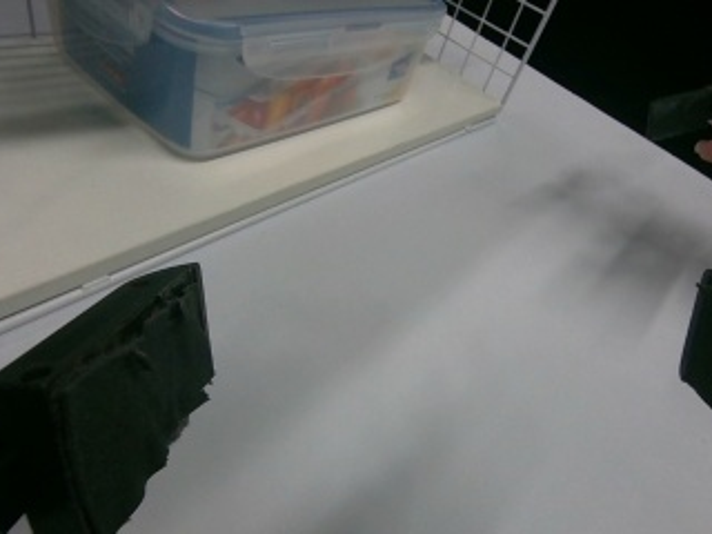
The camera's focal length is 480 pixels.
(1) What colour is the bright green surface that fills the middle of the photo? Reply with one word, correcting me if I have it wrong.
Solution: White
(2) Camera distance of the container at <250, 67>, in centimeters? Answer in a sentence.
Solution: It's 21.4 centimetres away.
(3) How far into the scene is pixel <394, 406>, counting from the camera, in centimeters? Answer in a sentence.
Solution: It's roughly 18.7 centimetres from the lens.
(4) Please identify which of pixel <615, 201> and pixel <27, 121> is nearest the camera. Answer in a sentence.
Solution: Pixel <27, 121> sits closer.
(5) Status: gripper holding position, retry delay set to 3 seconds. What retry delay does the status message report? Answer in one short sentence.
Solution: The retry delay is 3 seconds.
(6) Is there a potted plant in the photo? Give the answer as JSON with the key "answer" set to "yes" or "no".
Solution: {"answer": "no"}
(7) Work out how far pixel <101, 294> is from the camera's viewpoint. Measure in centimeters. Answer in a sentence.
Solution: I'd say 18.9 centimetres.
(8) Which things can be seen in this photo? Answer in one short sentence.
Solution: A clear plastic container with a blue-edged lid sits on a cream shelf by a white wire grid, with a white surface, dark gripper fingers and a bit of a person's finger also in view.
